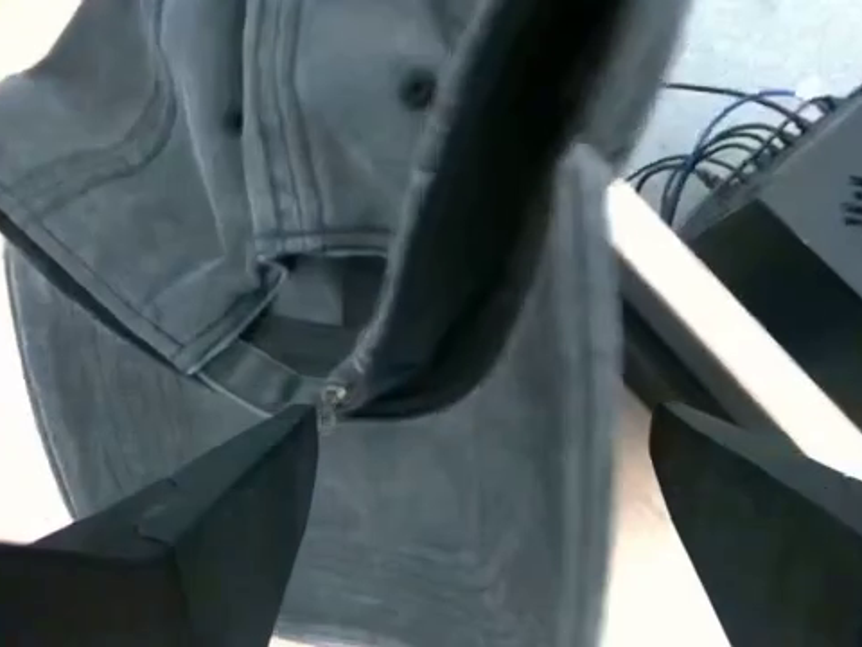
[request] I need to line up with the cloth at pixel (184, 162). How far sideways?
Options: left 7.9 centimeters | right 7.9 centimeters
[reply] left 7.9 centimeters
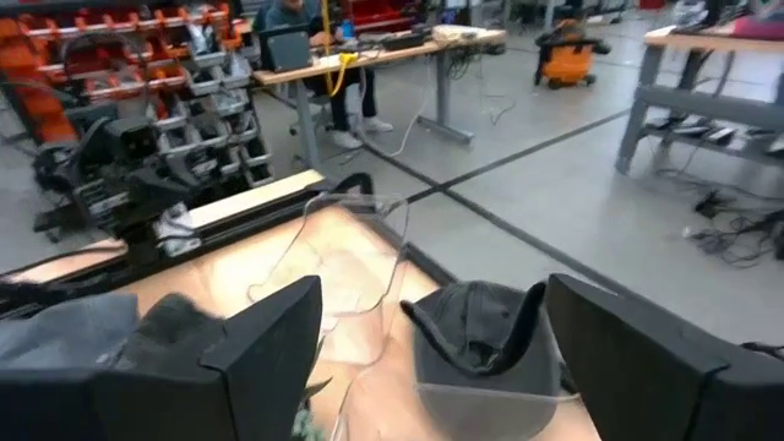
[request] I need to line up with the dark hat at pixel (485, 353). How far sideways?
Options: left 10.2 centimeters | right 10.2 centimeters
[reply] right 10.2 centimeters
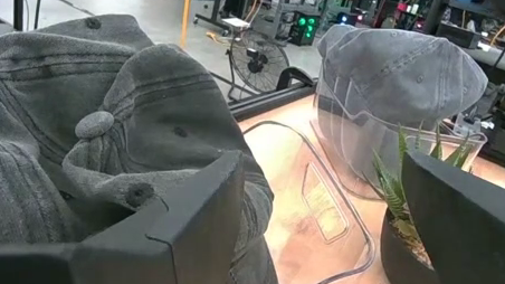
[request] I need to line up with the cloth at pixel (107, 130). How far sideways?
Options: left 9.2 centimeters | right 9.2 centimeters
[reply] left 9.2 centimeters
